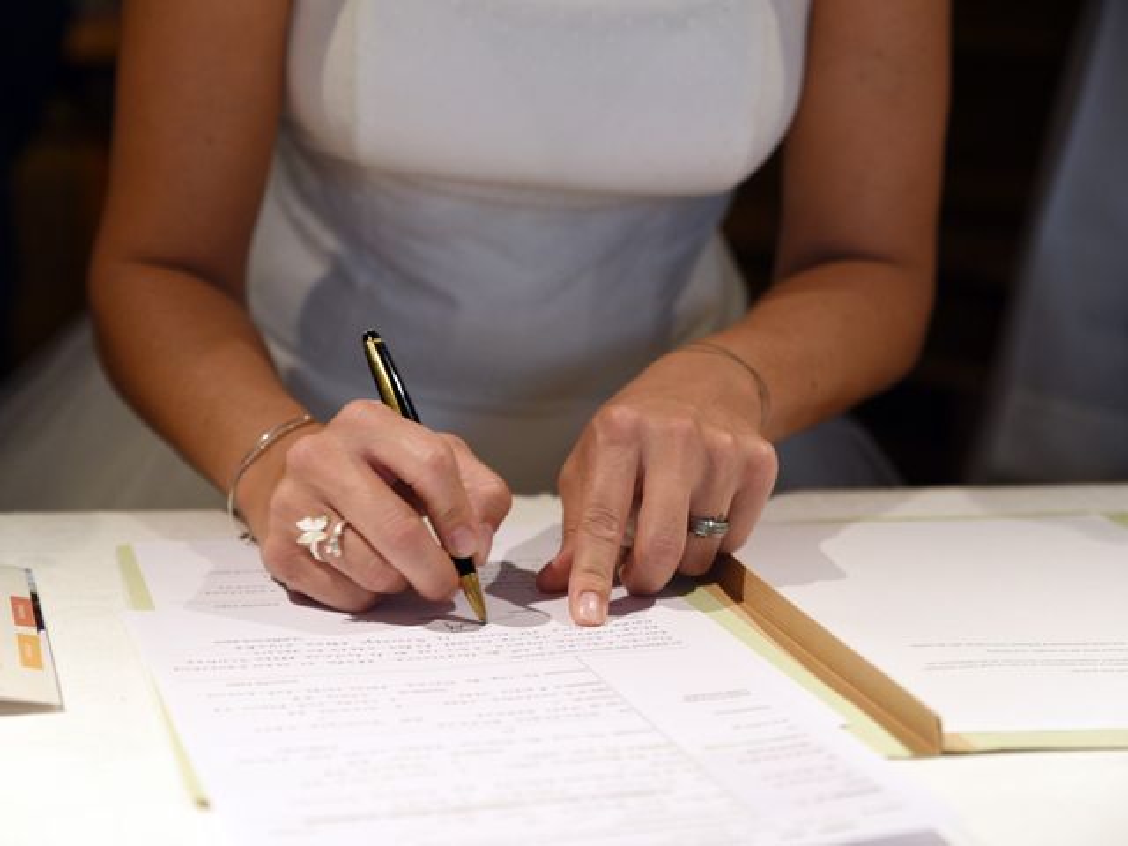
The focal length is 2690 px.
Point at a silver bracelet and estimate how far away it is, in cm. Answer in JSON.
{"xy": [254, 457], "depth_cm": 115.0}
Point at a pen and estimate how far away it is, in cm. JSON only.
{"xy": [406, 408], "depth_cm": 109.9}
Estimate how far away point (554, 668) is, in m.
1.007
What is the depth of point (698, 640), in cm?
104.2
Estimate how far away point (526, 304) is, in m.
1.421
